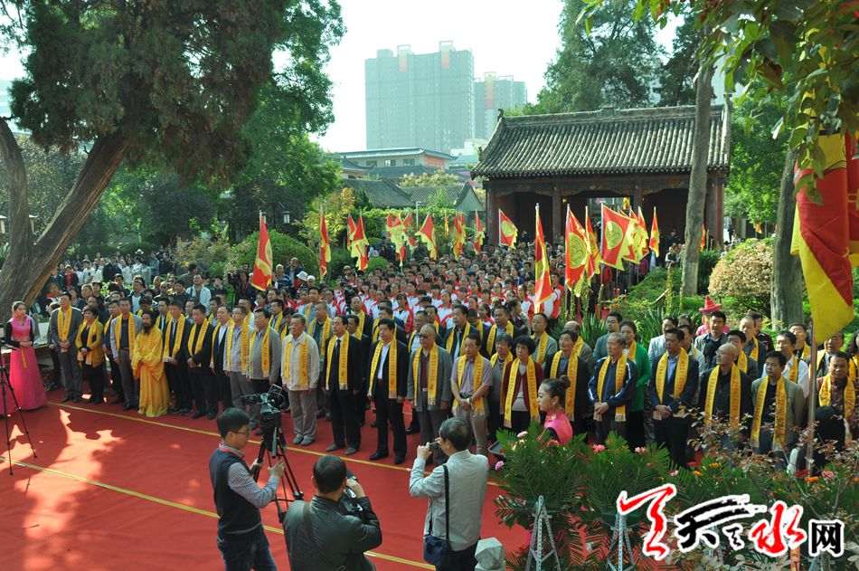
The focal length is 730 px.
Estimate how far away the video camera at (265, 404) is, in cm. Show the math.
Opposite edges: (260, 383), (260, 435)
Real span ≈ 36.0 cm
Span in pixels = 435 - 383 = 52 px
Depth = focal length · real span / span in pixels = 730 · 36.0 / 52 = 505.4 cm
